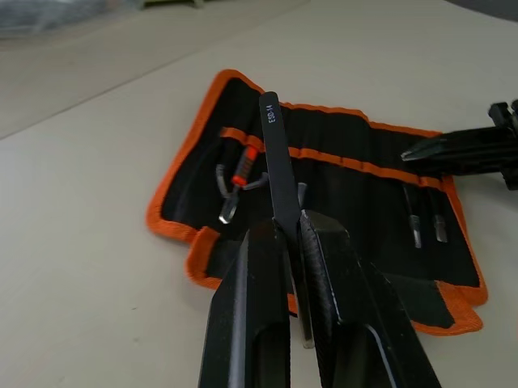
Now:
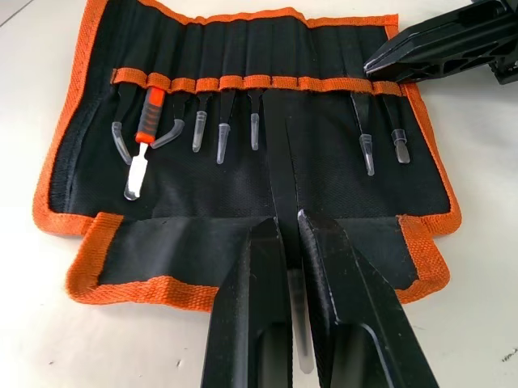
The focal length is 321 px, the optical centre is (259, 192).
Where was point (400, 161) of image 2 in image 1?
[438, 239]
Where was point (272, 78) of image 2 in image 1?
[342, 158]
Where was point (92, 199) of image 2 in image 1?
[196, 216]
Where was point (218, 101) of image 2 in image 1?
[298, 165]
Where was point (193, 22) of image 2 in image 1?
[283, 105]
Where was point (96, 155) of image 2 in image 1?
[202, 185]
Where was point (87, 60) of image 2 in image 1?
[206, 116]
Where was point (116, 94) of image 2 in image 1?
[222, 145]
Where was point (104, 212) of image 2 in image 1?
[208, 227]
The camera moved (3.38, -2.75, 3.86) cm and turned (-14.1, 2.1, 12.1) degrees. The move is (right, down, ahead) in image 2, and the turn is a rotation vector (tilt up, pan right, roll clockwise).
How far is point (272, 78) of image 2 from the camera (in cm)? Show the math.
In image 1: (342, 158)
Lens distortion: small
Corrected for the turn = (342, 158) rotated by (14.1, -2.1, -12.1) degrees = (316, 59)
Shift in x = 316 − 272 = 44 px
Pixels from centre = 316 − 259 = 57 px
Depth = (focal length × move right − pixels from centre × move ahead) / shift = (321 × 3.38 − 57 × 3.86) / 44 = (1084.98 − 220.02) / 44 = 864.96 / 44 = 19.7 cm
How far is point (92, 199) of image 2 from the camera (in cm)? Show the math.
In image 1: (196, 216)
Lens distortion: small
Corrected for the turn = (196, 216) rotated by (14.1, -2.1, -12.1) degrees = (181, 151)
Shift in x = 181 − 92 = 89 px
Pixels from centre = 181 − 259 = -78 px
Depth = (focal length × move right − pixels from centre × move ahead) / shift = (321 × 3.38 − (-78) × 3.86) / 89 = (1084.98 − (-301.08)) / 89 = 1386.06 / 89 = 15.6 cm
